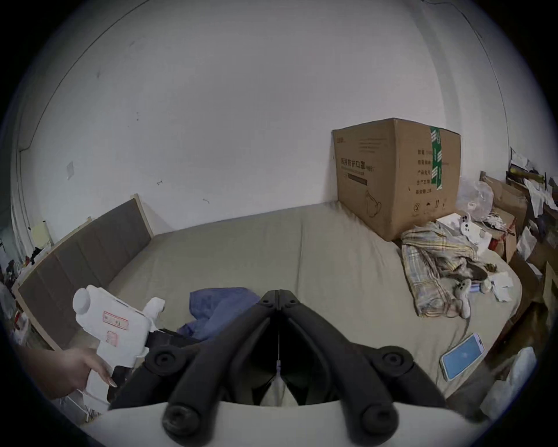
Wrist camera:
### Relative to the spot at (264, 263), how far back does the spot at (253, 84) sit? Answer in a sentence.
The front-to-back separation from the spot at (264, 263) back to the spot at (253, 84) is 17cm.

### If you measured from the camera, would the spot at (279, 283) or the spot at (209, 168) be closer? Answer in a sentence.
Looking at the spot at (279, 283) and the spot at (209, 168), the camera sits closer to the spot at (279, 283).

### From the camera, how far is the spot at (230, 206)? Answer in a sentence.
The distance between the lens and the spot at (230, 206) is 112cm.

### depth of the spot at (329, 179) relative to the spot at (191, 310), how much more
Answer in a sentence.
The spot at (329, 179) is more remote from the camera than the spot at (191, 310) by 67cm.

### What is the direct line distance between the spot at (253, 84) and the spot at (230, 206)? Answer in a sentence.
The estimated distance from the spot at (230, 206) to the spot at (253, 84) is 84cm.

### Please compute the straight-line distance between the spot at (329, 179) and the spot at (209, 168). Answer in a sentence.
The distance of the spot at (329, 179) from the spot at (209, 168) is about 82cm.

